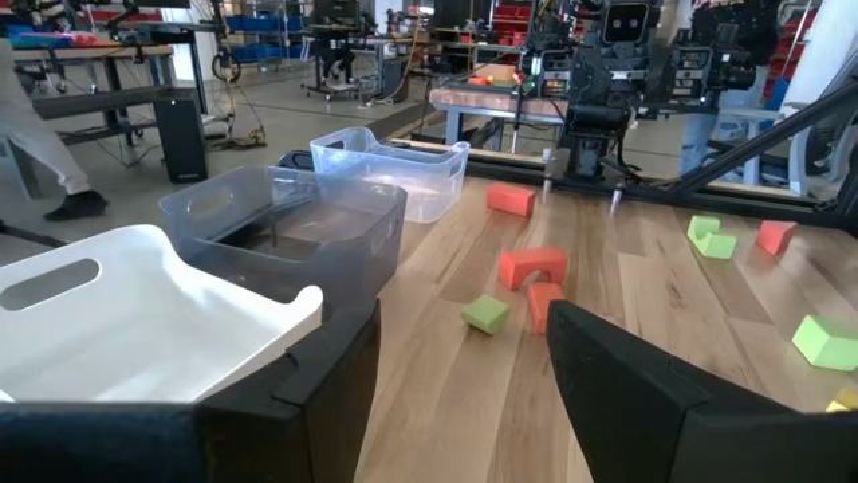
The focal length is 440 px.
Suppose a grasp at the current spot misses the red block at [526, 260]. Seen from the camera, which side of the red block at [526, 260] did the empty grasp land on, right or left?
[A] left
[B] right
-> A
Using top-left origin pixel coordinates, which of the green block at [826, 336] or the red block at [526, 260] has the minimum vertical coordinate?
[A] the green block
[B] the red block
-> B
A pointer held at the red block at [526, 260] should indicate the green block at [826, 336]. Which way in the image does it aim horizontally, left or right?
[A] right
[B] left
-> A
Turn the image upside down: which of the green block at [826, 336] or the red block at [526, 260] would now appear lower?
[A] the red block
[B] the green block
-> A
